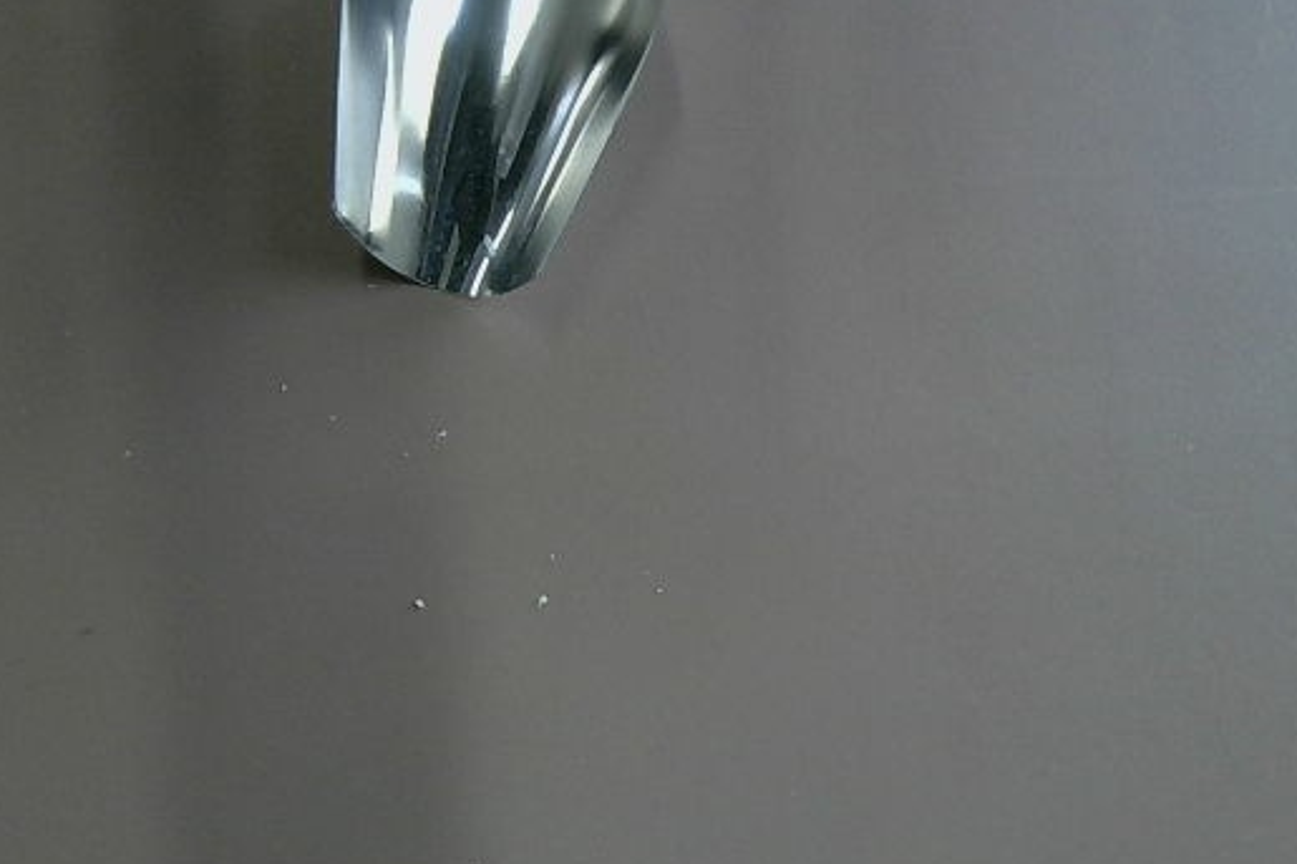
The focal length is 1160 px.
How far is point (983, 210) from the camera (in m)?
0.39
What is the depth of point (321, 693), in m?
0.38
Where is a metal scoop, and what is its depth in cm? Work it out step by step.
Position in the image: (499, 74)
Edge pixels: (338, 13), (653, 28)
Size in the image = sqrt((653 - 338)^2 + (28 - 13)^2) = 315 px
Physical size ≈ 9.5 cm
Distance = focal length * physical size / size in the image = 1160 * 9.5 / 315 = 35.0 cm
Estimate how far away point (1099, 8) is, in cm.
39.9
